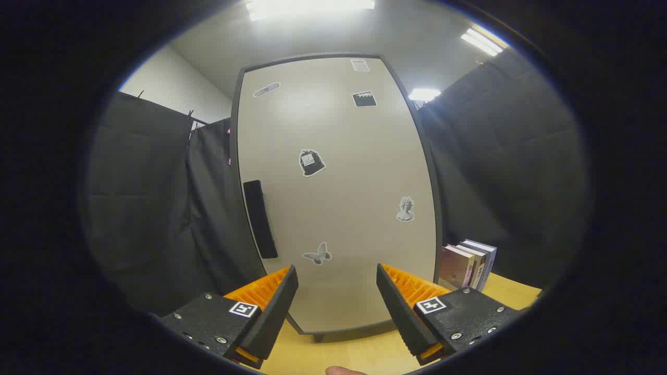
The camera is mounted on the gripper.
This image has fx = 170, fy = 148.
**how far between point x=356, y=229 and the lone cabinet at x=338, y=209
Don't use digits.**
five centimetres

**I need to know which is nearer the camera, point x=270, y=218 or point x=199, y=169.**
point x=270, y=218

**i need the depth for the lone cabinet at x=338, y=209
Don't use digits.**
twenty-eight centimetres

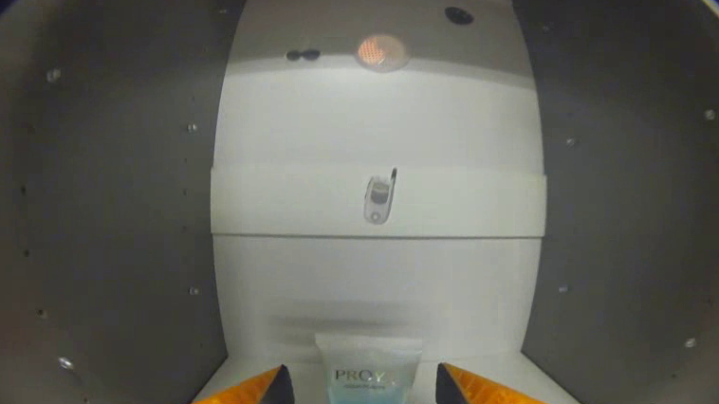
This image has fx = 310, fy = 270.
**how far between point x=342, y=247 and the shelf at x=285, y=203
Don't use digits.**
seven centimetres

**i need the depth for point x=205, y=374
Don't use digits.**
twenty-three centimetres

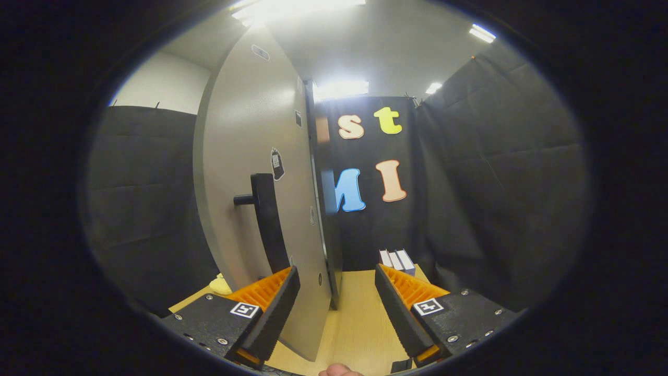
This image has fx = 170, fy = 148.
**how far between the small pale box at x=397, y=260 and point x=393, y=243
Don't use digits.**
fifty-seven centimetres

**i need the depth for point x=393, y=243
Don't use digits.**
one hundred four centimetres

